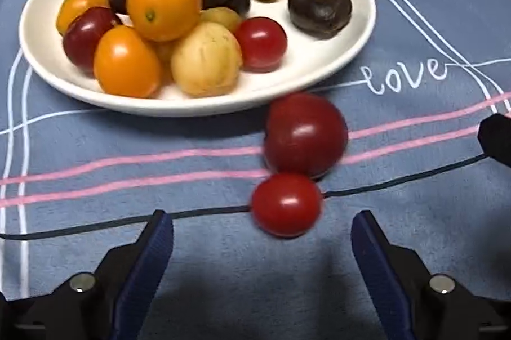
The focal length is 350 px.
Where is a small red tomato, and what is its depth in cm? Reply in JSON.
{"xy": [287, 205], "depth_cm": 13.9}
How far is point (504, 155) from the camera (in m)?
0.111
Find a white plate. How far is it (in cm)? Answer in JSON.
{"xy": [47, 62], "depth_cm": 17.6}
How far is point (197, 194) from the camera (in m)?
0.161
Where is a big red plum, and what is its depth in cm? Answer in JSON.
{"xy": [305, 135], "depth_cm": 15.0}
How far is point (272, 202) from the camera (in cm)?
14.0
